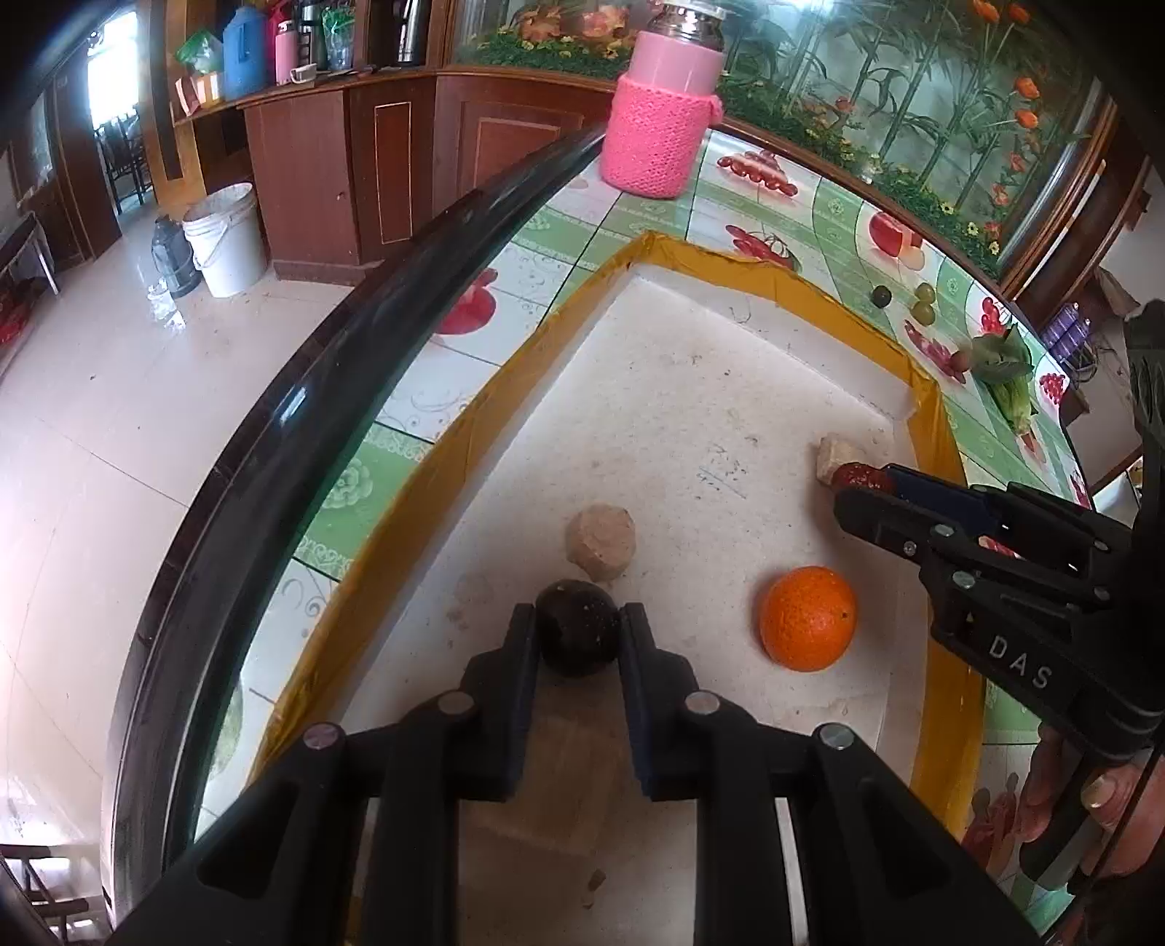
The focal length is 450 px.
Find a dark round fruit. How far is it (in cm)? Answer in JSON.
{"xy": [576, 615], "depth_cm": 11.3}
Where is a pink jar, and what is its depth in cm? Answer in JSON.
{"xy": [641, 159], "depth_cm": 26.7}
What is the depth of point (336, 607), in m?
0.087
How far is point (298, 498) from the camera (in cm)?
13.0
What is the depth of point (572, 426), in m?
0.167
